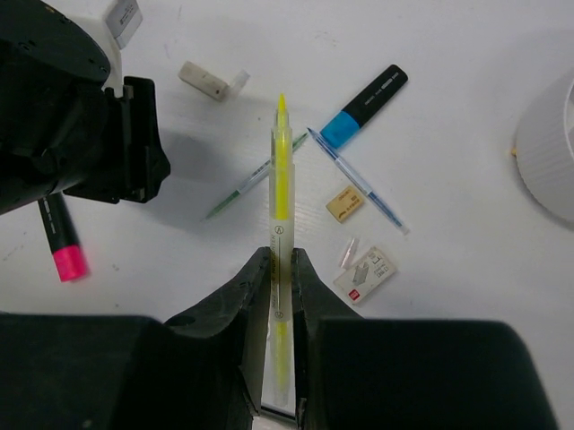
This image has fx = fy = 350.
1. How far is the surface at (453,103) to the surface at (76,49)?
The segment joining the surface at (453,103) and the surface at (76,49) has a length of 33.1 centimetres.
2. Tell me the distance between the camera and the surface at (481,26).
The range from the camera to the surface at (481,26) is 36.3 centimetres.
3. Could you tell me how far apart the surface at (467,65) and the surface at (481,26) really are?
The direct distance between the surface at (467,65) and the surface at (481,26) works out to 4.6 centimetres.
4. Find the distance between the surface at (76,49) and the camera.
The depth of the surface at (76,49) is 15.8 centimetres.
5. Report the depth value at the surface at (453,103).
The estimated depth of the surface at (453,103) from the camera is 35.7 centimetres.
